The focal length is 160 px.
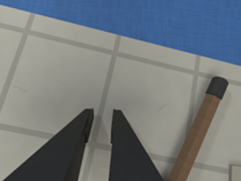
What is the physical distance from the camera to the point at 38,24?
0.323ft

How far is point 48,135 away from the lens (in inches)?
3.90

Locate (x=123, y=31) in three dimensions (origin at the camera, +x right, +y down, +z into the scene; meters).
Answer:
(0.002, -0.042, 0.104)

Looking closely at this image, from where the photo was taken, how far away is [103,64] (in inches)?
4.01

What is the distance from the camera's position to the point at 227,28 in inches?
4.35

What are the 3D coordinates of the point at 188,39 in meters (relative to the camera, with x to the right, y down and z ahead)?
(0.049, -0.037, 0.108)

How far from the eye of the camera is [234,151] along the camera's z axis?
0.358ft

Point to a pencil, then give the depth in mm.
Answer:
(196, 135), 97 mm

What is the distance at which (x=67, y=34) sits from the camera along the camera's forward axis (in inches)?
3.93

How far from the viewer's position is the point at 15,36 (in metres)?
0.097

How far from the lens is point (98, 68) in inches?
4.00
